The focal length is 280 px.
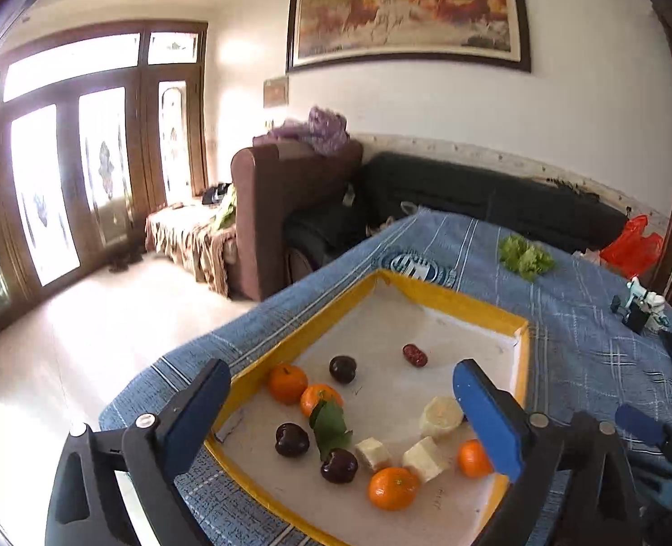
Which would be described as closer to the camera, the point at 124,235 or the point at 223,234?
the point at 223,234

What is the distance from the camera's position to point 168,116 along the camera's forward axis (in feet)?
7.426

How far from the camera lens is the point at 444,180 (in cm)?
148.2

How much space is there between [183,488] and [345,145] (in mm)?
1590

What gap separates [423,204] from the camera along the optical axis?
156.7 cm

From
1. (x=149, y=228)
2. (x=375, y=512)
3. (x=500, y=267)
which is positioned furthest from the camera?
(x=149, y=228)

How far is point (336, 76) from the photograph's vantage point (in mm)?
1746

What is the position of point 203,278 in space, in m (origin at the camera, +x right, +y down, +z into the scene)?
(-0.927, 0.033, 1.788)

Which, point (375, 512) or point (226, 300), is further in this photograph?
point (226, 300)

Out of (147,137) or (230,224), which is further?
(147,137)

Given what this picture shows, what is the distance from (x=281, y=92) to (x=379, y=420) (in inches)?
101.80

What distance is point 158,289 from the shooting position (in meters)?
1.755

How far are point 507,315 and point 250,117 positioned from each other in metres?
2.808

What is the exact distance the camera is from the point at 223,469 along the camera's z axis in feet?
0.549

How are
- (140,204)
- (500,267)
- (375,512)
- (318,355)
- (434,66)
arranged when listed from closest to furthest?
(375,512), (318,355), (500,267), (434,66), (140,204)

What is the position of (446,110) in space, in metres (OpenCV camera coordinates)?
(0.706, -1.059, 1.465)

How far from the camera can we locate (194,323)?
1454 millimetres

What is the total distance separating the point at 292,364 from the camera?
0.900 ft

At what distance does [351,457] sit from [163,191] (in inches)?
126.07

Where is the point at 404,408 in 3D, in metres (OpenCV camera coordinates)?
(0.065, 0.129, 0.236)

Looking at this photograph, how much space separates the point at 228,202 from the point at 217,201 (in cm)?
38.3

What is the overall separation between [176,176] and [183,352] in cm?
312.2

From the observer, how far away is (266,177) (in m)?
1.259
